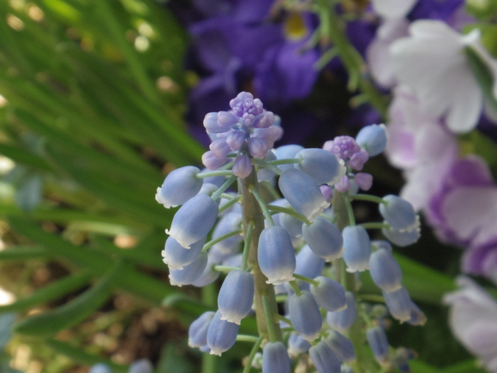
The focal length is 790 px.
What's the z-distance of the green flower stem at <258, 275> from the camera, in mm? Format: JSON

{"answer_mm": 89}

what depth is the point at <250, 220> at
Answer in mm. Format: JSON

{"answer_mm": 87}

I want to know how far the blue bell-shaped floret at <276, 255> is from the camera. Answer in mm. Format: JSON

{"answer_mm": 80}

